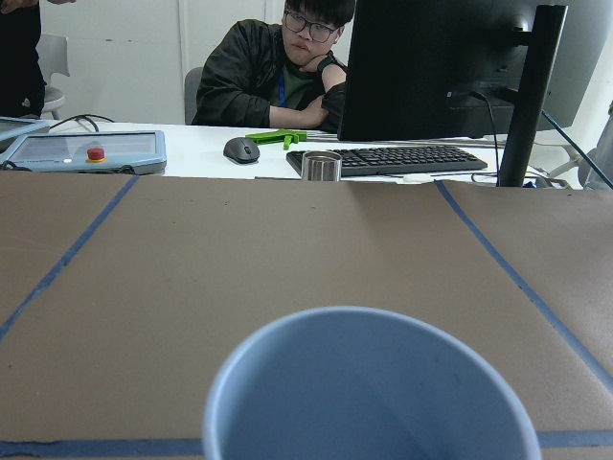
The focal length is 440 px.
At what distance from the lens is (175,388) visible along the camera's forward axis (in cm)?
26.5

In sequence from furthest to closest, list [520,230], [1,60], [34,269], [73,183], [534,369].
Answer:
[1,60]
[73,183]
[520,230]
[34,269]
[534,369]

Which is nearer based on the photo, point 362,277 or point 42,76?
point 362,277

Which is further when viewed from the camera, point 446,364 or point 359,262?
point 359,262

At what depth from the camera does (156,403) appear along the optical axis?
254 mm

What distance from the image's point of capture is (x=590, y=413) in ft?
0.87

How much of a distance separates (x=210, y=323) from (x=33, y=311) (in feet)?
0.42

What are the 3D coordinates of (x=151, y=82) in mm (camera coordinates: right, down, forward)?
(-811, -758, 2306)

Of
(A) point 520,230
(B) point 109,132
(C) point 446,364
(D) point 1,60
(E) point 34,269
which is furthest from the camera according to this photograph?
(D) point 1,60

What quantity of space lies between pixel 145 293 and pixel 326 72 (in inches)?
40.70

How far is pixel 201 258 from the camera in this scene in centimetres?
40.2

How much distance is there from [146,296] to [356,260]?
0.19 metres

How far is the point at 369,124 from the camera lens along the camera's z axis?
65.4cm

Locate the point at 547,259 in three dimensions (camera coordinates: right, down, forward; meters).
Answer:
(0.238, 0.031, 0.440)

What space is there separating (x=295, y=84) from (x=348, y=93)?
72.6cm

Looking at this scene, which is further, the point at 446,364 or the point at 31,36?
the point at 31,36

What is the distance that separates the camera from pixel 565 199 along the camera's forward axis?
593 mm

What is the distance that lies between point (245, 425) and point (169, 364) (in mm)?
140

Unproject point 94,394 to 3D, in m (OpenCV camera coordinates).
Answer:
(-0.125, 0.097, 0.258)

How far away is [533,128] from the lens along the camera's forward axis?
66.8 centimetres

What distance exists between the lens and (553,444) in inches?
9.65

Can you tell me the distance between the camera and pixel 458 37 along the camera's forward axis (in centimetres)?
63.6

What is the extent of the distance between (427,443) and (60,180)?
53.6cm
